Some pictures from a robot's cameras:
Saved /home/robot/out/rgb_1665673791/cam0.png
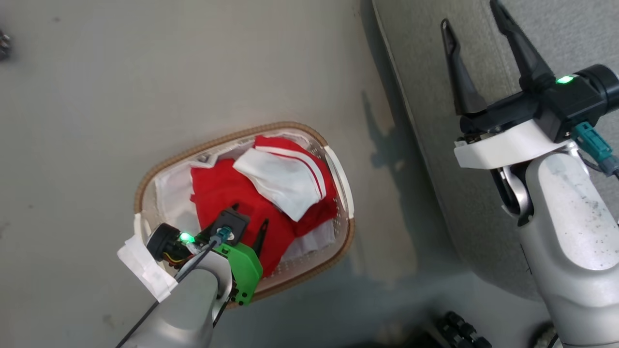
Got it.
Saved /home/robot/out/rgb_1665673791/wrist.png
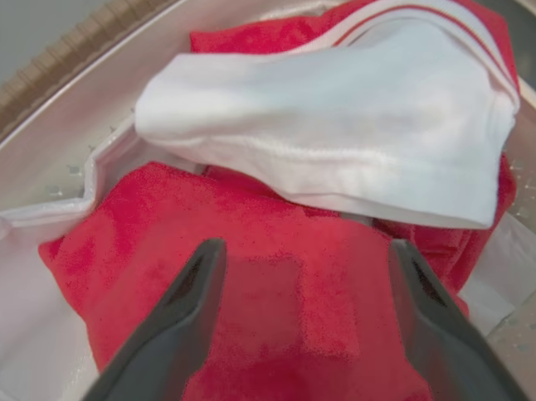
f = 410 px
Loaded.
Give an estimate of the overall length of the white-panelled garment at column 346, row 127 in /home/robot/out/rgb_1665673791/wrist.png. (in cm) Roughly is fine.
approximately 13 centimetres
